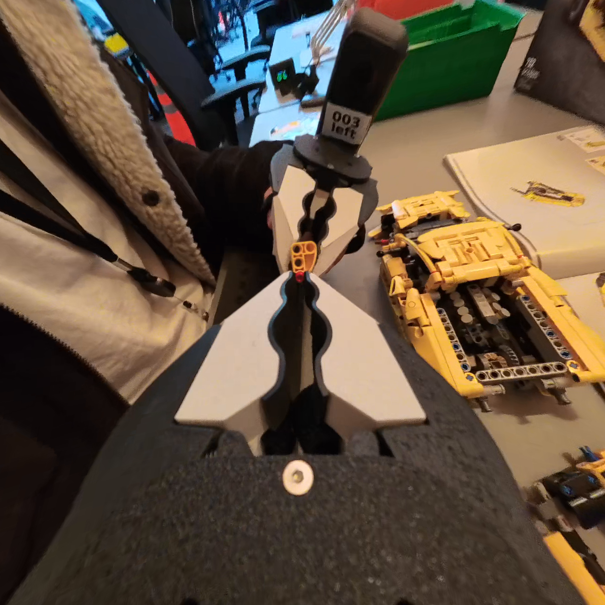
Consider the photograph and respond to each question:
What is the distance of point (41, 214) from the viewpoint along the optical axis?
173 millimetres

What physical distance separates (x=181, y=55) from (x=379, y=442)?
5.038ft

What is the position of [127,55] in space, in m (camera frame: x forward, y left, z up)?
(2.713, 1.871, 2.638)

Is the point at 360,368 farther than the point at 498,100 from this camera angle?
No

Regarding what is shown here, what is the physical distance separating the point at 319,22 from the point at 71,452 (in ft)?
5.986

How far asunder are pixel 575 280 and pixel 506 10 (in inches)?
20.72

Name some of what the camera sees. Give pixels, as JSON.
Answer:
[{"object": "red pin", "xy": [299, 277]}]

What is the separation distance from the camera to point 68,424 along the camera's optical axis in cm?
16.6

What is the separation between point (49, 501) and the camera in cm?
14.7

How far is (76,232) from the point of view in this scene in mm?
195

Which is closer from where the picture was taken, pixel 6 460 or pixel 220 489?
pixel 220 489

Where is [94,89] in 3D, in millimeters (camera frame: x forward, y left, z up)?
(186, 153, 157)

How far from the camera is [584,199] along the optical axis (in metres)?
0.280

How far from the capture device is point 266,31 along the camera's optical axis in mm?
2342

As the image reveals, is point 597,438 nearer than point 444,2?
Yes

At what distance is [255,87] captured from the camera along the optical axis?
2.742 ft

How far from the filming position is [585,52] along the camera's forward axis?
35.7cm

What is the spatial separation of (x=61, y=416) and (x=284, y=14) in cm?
354.4
